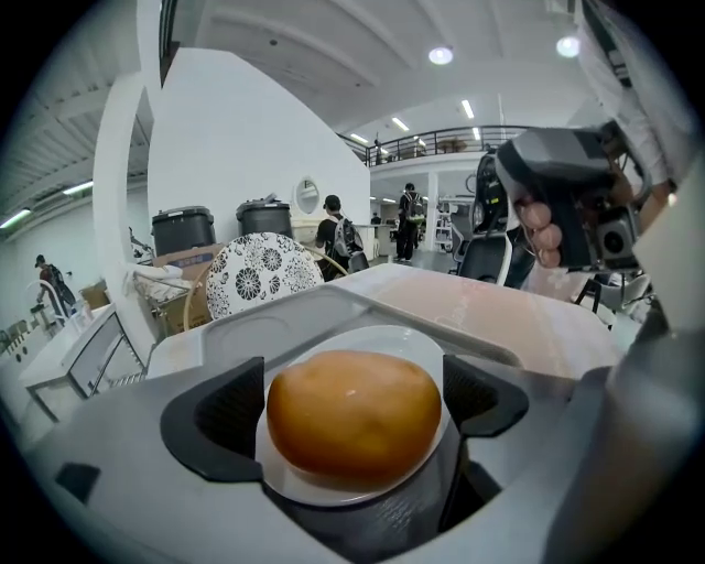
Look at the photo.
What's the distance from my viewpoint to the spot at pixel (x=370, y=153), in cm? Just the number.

522.8

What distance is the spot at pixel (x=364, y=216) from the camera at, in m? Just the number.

3.555

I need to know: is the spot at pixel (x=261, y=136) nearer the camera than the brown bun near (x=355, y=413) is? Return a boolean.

false

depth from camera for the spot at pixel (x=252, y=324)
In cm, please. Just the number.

20.8

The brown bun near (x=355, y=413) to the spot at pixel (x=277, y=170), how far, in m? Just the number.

2.747

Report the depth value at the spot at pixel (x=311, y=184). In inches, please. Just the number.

96.4

